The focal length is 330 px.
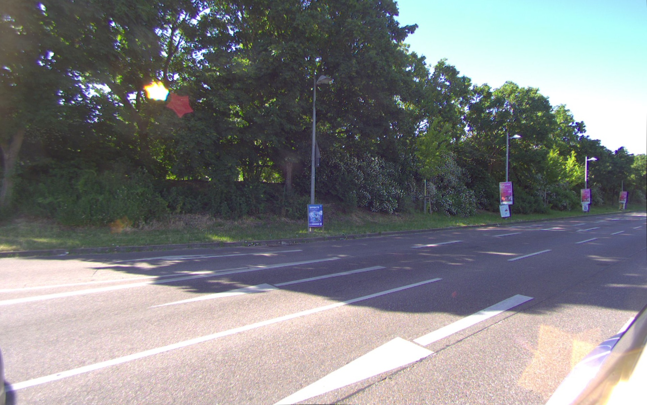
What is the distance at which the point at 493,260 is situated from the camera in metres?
8.42

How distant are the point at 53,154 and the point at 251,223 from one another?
9109 millimetres

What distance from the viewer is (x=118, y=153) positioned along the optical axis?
15657 millimetres

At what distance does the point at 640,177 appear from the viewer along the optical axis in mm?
54485

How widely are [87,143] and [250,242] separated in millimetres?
9174

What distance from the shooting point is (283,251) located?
31.9 ft

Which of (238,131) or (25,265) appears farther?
(238,131)

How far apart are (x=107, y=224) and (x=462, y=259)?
38.2 ft

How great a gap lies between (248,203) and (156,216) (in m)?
3.90

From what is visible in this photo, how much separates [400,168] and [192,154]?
52.5 ft

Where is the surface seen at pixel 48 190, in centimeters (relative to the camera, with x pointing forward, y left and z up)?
(1180, 954, 26)

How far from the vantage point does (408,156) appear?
25874 mm

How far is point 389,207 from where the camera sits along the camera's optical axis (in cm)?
2031

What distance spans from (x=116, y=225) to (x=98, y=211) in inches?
28.7

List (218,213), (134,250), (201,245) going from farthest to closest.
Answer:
(218,213)
(201,245)
(134,250)

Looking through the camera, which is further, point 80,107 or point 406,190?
point 406,190

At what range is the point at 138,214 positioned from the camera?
475 inches

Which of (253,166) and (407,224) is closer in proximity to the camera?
(407,224)

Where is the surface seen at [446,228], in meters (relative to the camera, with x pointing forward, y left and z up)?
(17.78, -6.76, -1.55)

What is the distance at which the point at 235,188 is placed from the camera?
17.0 m

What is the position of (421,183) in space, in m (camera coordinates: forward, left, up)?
(25.17, -7.68, 1.12)

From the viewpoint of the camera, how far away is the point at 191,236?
445 inches

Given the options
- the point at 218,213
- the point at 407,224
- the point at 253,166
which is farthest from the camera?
the point at 253,166
